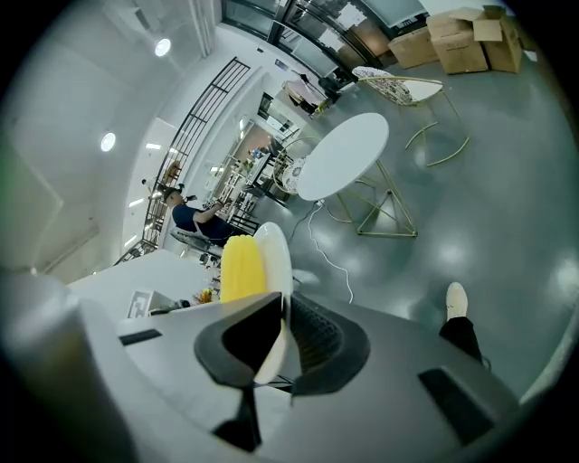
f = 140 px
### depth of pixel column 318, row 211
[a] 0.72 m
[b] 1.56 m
[b]

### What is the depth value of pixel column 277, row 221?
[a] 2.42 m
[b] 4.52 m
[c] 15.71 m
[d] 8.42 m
[a]

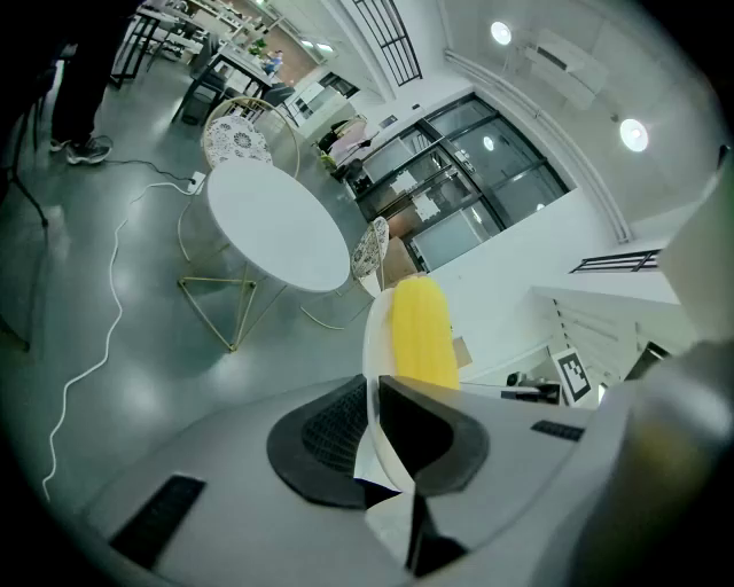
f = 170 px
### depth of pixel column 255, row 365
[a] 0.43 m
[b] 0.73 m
[b]

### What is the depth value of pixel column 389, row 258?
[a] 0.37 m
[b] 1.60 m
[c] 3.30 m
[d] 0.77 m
[c]

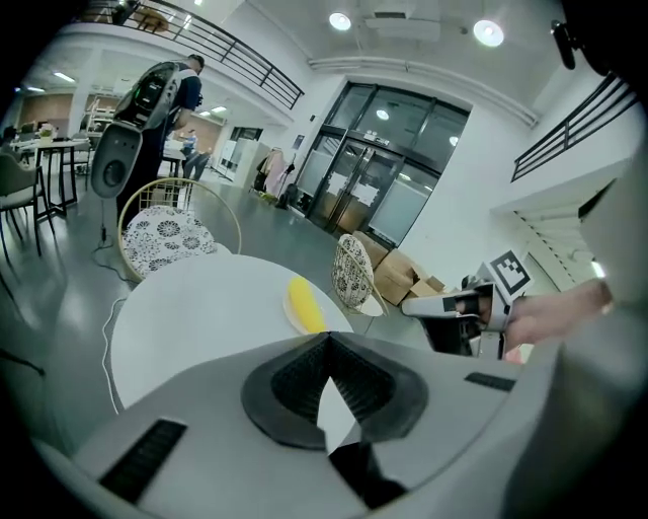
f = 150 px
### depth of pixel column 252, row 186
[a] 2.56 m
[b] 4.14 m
[b]

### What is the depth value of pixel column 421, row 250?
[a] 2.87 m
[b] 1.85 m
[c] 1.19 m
[a]

